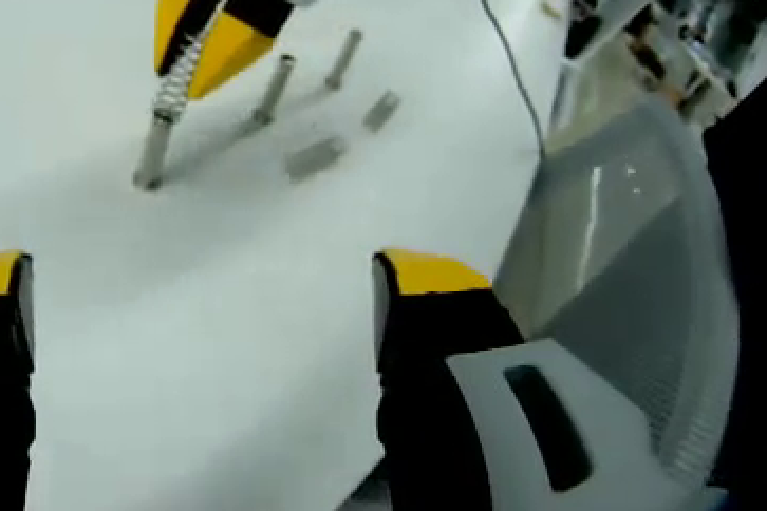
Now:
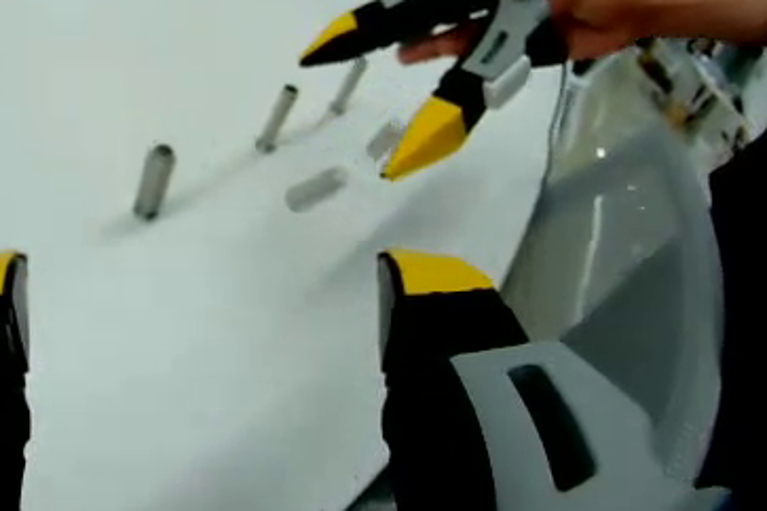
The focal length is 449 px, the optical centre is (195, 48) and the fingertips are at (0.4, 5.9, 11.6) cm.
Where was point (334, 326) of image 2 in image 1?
[336, 304]
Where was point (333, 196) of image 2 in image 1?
[332, 166]
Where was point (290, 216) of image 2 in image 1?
[289, 188]
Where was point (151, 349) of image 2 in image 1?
[155, 325]
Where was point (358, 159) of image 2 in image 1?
[355, 129]
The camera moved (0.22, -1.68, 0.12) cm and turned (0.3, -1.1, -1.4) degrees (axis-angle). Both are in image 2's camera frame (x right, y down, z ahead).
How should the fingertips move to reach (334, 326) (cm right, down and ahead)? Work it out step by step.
Same point in image 1: (336, 304)
Lens distortion: too large to triangulate
Depth: about 21.9 cm
Right of the camera: about 8.3 cm
Down from the camera: about 16.4 cm
From the fingertips = (right, down, depth) - fingertips = (8.3, 16.4, 21.9) - (0.4, 5.9, 11.6) = (7.9, 10.5, 10.3) cm
Between the fingers? no
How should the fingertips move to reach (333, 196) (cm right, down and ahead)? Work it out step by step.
Same point in image 1: (332, 166)
Lens distortion: too large to triangulate
Depth: about 30.8 cm
Right of the camera: about 10.2 cm
Down from the camera: about 11.0 cm
From the fingertips = (right, down, depth) - fingertips = (10.2, 11.0, 30.8) - (0.4, 5.9, 11.6) = (9.8, 5.1, 19.2) cm
Between the fingers? no
